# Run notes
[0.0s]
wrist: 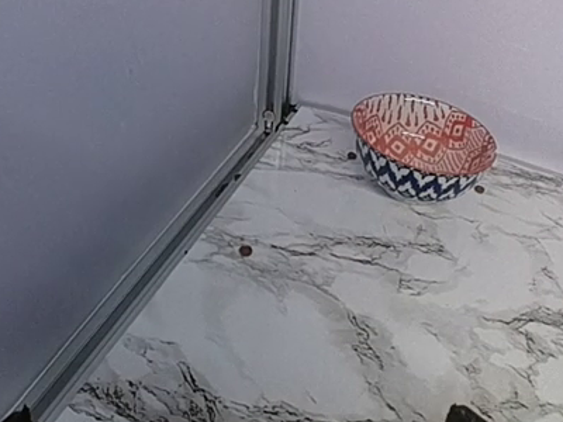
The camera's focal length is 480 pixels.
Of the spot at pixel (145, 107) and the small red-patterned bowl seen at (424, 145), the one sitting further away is the small red-patterned bowl seen at (424, 145).
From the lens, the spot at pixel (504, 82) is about 43.7cm away.
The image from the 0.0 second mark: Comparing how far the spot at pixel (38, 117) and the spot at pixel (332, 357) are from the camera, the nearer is the spot at pixel (38, 117).
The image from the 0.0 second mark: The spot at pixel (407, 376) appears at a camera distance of 25.2cm.
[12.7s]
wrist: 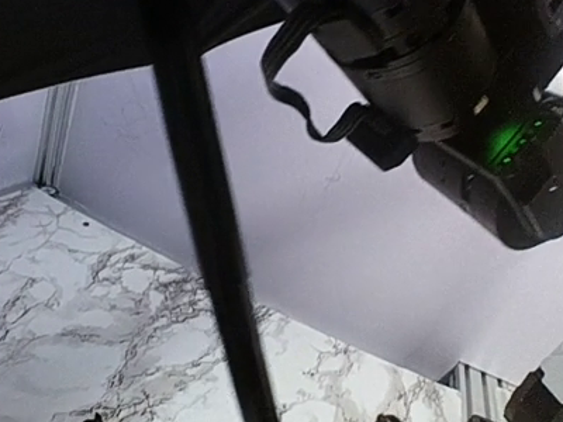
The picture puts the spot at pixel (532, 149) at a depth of 15.3cm.
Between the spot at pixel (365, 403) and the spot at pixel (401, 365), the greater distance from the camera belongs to the spot at pixel (401, 365).
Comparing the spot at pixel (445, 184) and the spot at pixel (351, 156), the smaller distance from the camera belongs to the spot at pixel (445, 184).
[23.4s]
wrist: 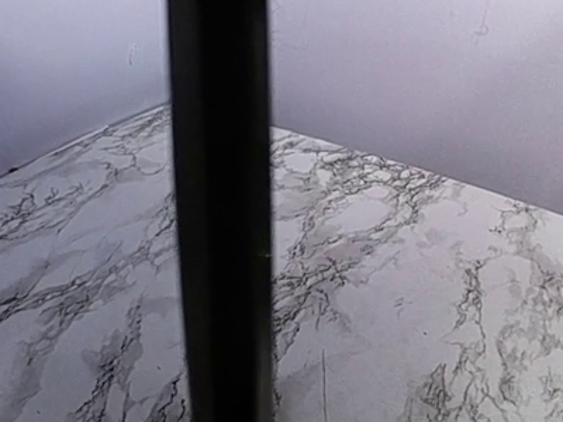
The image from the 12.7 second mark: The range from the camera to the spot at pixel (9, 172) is 66.0cm.
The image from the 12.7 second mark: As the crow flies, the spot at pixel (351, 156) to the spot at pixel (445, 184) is 41.3cm.
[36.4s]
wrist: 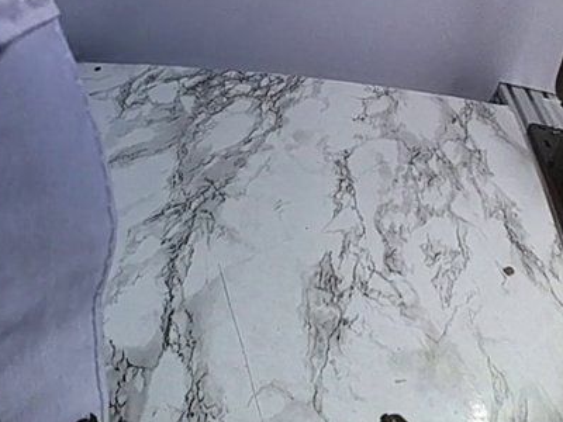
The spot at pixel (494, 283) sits 35.1cm from the camera.
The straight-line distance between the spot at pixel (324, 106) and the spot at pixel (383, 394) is 35.2cm.
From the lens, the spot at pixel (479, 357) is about 30.2cm away.
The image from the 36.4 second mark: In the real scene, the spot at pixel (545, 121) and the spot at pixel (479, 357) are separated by 39.3cm, point to point.
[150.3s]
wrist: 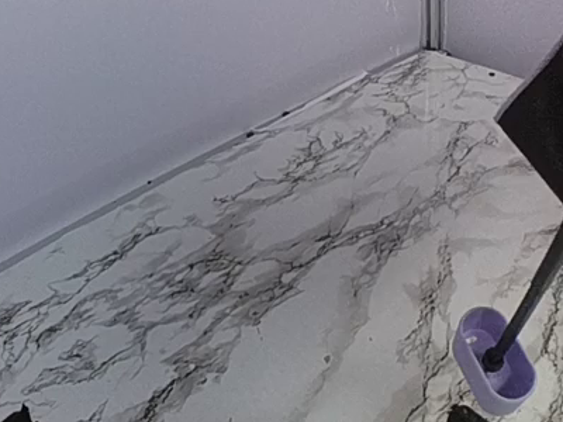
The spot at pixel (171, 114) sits 52.2cm from the camera.
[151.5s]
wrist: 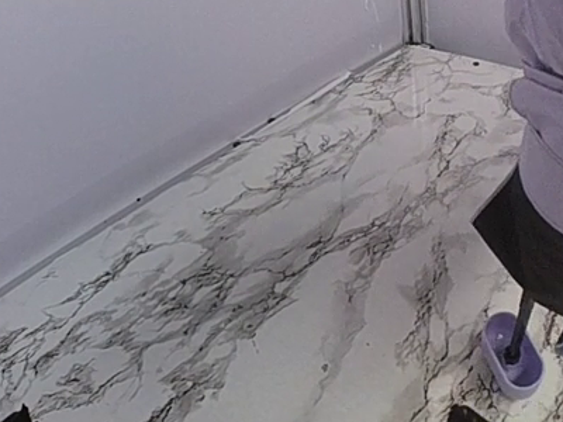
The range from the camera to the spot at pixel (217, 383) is 30.9cm.
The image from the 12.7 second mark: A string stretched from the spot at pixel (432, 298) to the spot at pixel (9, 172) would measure 66.4cm.
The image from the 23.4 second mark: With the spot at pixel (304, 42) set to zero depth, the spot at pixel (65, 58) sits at -10.9cm.
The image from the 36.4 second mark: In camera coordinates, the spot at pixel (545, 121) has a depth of 55.5cm.
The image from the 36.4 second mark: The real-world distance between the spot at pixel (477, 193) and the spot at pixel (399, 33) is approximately 29.0cm.
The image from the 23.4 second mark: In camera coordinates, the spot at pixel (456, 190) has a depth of 53.7cm.
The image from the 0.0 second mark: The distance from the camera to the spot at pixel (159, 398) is 23.0cm.
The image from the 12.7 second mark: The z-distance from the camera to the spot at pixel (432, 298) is 63.3cm.
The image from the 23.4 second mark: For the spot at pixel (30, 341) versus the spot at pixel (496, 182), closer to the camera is the spot at pixel (30, 341).
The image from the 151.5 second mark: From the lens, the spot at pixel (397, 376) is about 29.1cm away.
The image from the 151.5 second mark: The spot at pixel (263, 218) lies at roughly 44.3cm from the camera.
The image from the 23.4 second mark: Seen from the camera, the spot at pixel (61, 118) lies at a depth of 58.0cm.
